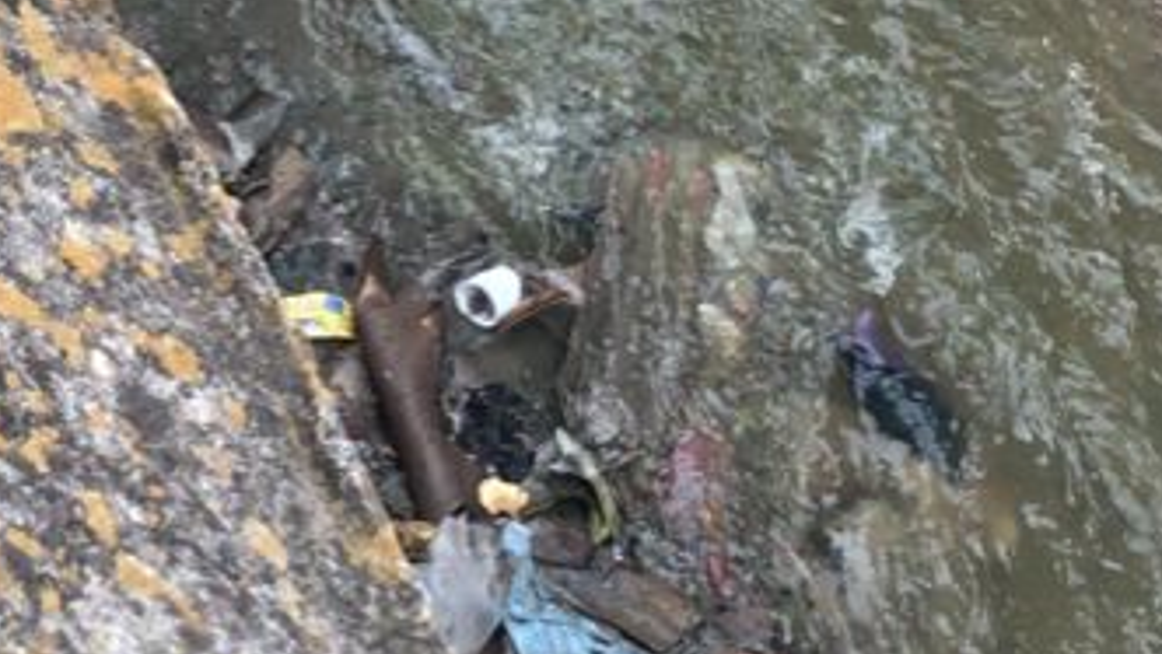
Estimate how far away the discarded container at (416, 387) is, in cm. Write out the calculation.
Edge pixels: (371, 250), (457, 514)
Real span: about 21.8 cm
Apparent span = sqrt((457 - 371)^2 + (514 - 250)^2) = 278 px
Focal length: about 3650 px
Distance from the camera = focal length * real span / apparent span = 3650 * 21.8 / 278 = 286.2 cm
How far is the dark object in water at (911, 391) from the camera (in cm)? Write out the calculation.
Edge pixels: (846, 335), (962, 473)
Real span: about 14.3 cm
Apparent span = sqrt((962 - 846)^2 + (473 - 335)^2) = 180 px
Distance from the camera = focal length * real span / apparent span = 3650 * 14.3 / 180 = 290.0 cm
